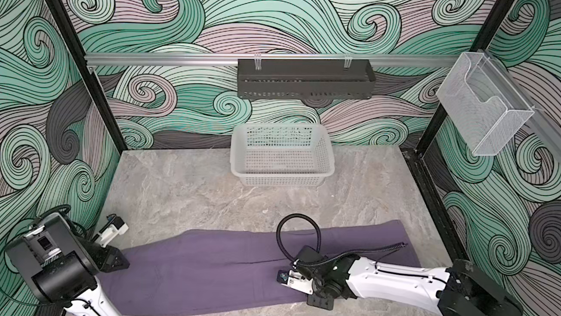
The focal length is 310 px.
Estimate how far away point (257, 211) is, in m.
1.056
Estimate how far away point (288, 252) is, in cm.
71.3
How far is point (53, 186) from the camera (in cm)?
87.2
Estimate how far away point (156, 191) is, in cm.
110.7
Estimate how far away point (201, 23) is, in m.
0.904
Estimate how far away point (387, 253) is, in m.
0.557
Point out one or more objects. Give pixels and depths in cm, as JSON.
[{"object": "white perforated plastic basket", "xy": [260, 154], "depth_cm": 121.9}]
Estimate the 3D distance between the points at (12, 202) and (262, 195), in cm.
69.4
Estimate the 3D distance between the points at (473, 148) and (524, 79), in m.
0.207
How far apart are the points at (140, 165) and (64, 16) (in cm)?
52.5
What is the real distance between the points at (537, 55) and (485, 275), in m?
0.636
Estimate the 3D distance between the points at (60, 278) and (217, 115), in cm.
77.7
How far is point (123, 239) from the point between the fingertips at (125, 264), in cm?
9.6
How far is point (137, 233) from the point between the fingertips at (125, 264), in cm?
11.2
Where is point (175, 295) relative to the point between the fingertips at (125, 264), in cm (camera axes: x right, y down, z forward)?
16.0, 7.0, -5.2
